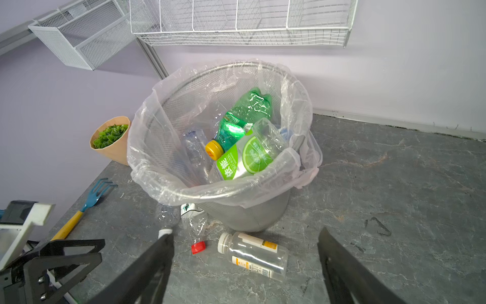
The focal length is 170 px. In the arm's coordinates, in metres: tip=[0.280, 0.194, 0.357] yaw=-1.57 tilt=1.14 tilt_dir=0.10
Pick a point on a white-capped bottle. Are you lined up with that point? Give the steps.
White-capped bottle: at (257, 254)
Going straight down, the gripper lands at: (276, 276)
Error right in the image ≈ -0.033 m
Error up in the image ≈ 0.034 m
Image right, in the arm's axes = (cos(yaw), sin(yaw)) = (cos(-1.57), sin(-1.57)) = (0.001, -1.000)
Image up, in the arm's axes = (-sin(yaw), cos(yaw)) = (1.000, 0.001)
Move = error right × image right + error up × image up = -0.033 × (0.001, -1.000) + 0.034 × (1.000, 0.001) = (0.034, 0.033) m
New position = tip + move = (0.280, 0.194) + (0.034, 0.033) = (0.314, 0.227) m
Length of the move = √(0.034² + 0.033²) = 0.047 m
Lined up (within 0.02 m)? 0.047 ≥ 0.02, so no
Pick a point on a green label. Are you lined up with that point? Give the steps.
Green label: at (226, 163)
Going straight down, the gripper lands at: (276, 276)
Error right in the image ≈ -0.044 m
Error up in the image ≈ 0.117 m
Image right, in the arm's axes = (cos(yaw), sin(yaw)) = (cos(-1.57), sin(-1.57)) = (0.001, -1.000)
Image up, in the arm's axes = (-sin(yaw), cos(yaw)) = (1.000, 0.001)
Move = error right × image right + error up × image up = -0.044 × (0.001, -1.000) + 0.117 × (1.000, 0.001) = (0.117, 0.044) m
New position = tip + move = (0.280, 0.194) + (0.117, 0.044) = (0.397, 0.238) m
Length of the move = √(0.117² + 0.044²) = 0.125 m
Lined up (within 0.02 m)? 0.125 ≥ 0.02, so no
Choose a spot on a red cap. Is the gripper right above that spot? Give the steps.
Red cap: at (198, 247)
Going straight down, the gripper lands at: (276, 276)
Error right in the image ≈ -0.174 m
Error up in the image ≈ 0.055 m
Image right, in the arm's axes = (cos(yaw), sin(yaw)) = (cos(-1.57), sin(-1.57)) = (0.001, -1.000)
Image up, in the arm's axes = (-sin(yaw), cos(yaw)) = (1.000, 0.001)
Move = error right × image right + error up × image up = -0.174 × (0.001, -1.000) + 0.055 × (1.000, 0.001) = (0.055, 0.174) m
New position = tip + move = (0.280, 0.194) + (0.055, 0.174) = (0.335, 0.368) m
Length of the move = √(0.055² + 0.174²) = 0.182 m
Lined up (within 0.02 m)? 0.182 ≥ 0.02, so no
